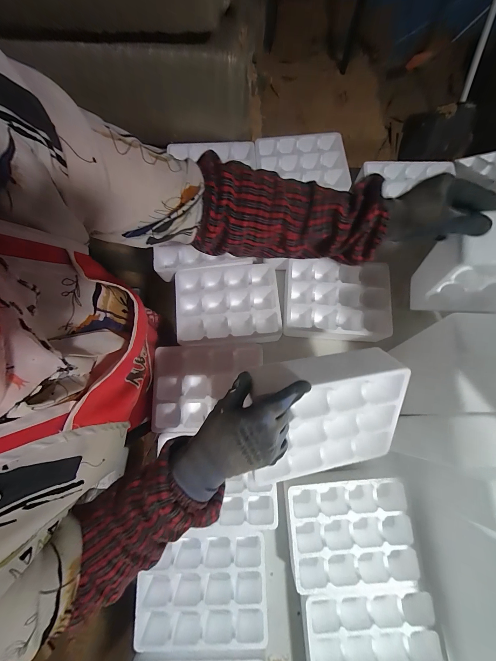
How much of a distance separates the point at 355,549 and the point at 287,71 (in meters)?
1.89

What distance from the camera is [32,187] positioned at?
0.630 ft

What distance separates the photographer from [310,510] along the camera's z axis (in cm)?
55.9

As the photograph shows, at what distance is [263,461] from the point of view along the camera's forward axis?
29.9 centimetres

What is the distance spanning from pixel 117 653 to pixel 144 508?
1713 millimetres

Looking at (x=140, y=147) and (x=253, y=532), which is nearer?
(x=140, y=147)

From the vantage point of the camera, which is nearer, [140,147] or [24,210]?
[24,210]

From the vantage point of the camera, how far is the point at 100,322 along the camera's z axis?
10.37 inches

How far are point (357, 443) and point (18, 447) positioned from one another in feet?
1.45

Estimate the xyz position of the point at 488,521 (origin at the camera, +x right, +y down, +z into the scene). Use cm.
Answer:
(34.3, 27.3, 37.3)

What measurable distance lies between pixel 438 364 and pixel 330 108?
1.50 meters

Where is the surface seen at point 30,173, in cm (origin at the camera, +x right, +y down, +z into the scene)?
(-15.7, -11.3, 18.8)

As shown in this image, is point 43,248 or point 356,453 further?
point 356,453

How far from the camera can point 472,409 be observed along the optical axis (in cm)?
39.9

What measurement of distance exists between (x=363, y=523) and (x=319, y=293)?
52.7cm

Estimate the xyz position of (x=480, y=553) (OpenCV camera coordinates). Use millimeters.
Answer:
(340, 326, 383)

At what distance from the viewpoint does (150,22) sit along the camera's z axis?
538 millimetres

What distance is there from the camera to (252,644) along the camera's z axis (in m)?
0.47

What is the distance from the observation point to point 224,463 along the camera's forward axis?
28.5cm

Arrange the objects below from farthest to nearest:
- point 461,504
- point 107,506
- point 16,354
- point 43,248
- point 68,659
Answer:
1. point 68,659
2. point 461,504
3. point 107,506
4. point 43,248
5. point 16,354

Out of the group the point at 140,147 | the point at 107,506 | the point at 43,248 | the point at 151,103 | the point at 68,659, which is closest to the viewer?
the point at 43,248

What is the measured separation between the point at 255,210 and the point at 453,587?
2.201 ft

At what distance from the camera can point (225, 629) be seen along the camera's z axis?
1.600ft
